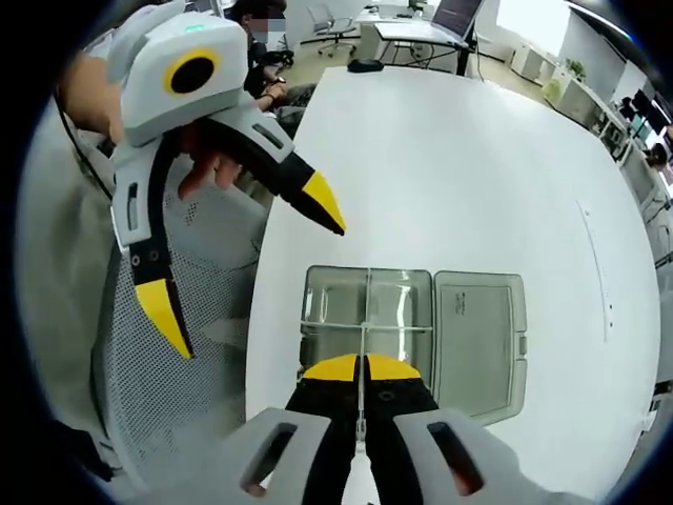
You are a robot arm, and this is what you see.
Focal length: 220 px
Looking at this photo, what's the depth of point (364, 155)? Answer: Somewhere near 32.0 cm.
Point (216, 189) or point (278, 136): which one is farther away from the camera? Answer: The more distant is point (216, 189).
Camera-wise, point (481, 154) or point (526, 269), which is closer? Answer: Point (526, 269) is closest.
